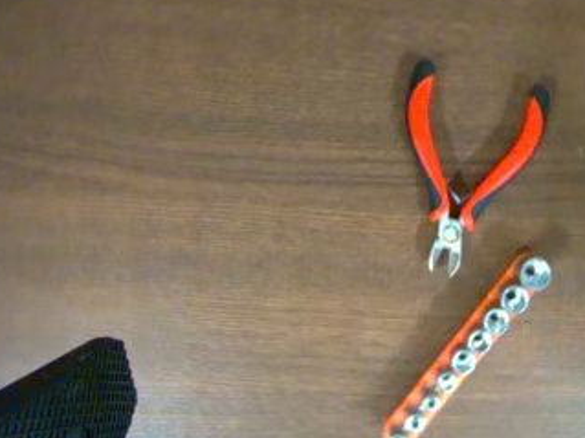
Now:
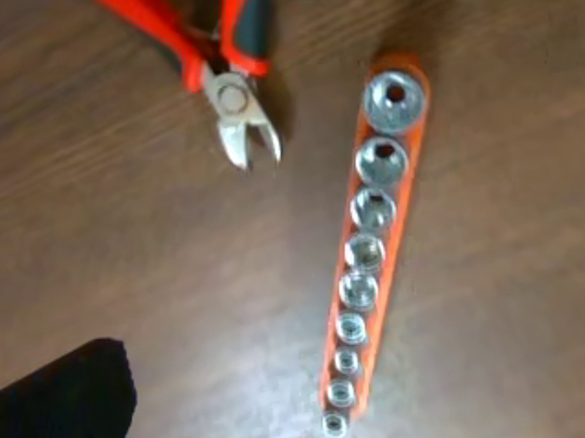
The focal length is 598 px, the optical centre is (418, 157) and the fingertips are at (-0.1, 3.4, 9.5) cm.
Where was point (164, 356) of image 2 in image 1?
[285, 360]
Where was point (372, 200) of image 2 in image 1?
[497, 316]
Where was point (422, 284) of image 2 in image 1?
[477, 382]
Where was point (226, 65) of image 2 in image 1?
[458, 216]
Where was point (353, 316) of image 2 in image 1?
[450, 375]
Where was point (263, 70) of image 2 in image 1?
[471, 228]
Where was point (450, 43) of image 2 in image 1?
[557, 260]
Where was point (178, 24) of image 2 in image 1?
[447, 186]
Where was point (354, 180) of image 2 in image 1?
[491, 301]
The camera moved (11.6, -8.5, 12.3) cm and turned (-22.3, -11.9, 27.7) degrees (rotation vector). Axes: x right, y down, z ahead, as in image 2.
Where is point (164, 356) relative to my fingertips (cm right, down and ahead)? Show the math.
Match in image 1: (285, 360)
Lens distortion: small
With the camera's turn undone = (285, 360) rotated by (22.3, 11.9, -27.7) degrees = (460, 133)
Parallax in x = 460 - 164 = 296 px
Pixels from centre = 460 - 418 = 42 px
Depth = (focal length × move right - pixels from centre × move ahead) / parallax = (598 × 11.6 - 42 × 12.3) / 296 = (6936.8 - 516.6) / 296 = 6420.2 / 296 = 21.7 cm
Right of the camera = (x - centre x) × depth / focal length = (164 - 418) × 21.7 / 598 = -9.2 cm
Down from the camera = (y - centre y) × depth / focal length = (356 - 157) × 21.7 / 598 = 7.2 cm
From the fingertips = (right, down, depth) - fingertips = (-9.2, 7.2, 21.7) - (-0.1, 3.4, 9.5) = (-9.1, 3.8, 12.2) cm
Between the fingers? no
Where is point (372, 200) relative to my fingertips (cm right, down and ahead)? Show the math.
Match in image 1: (497, 316)
Lens distortion: small
With the camera's turn undone = (497, 316) rotated by (22.3, 11.9, -27.7) degrees = (636, 1)
Parallax in x = 636 - 372 = 264 px
Pixels from centre = 636 - 418 = 218 px
Depth = (focal length × move right - pixels from centre × move ahead) / parallax = (598 × 11.6 - 218 × 12.3) / 264 = (6936.8 - 2681.4) / 264 = 4255.4 / 264 = 16.1 cm
Right of the camera = (x - centre x) × depth / focal length = (372 - 418) × 16.1 / 598 = -1.2 cm
Down from the camera = (y - centre y) × depth / focal length = (200 - 157) × 16.1 / 598 = 1.2 cm
From the fingertips = (right, down, depth) - fingertips = (-1.2, 1.2, 16.1) - (-0.1, 3.4, 9.5) = (-1.1, -2.2, 6.6) cm
Between the fingers? no
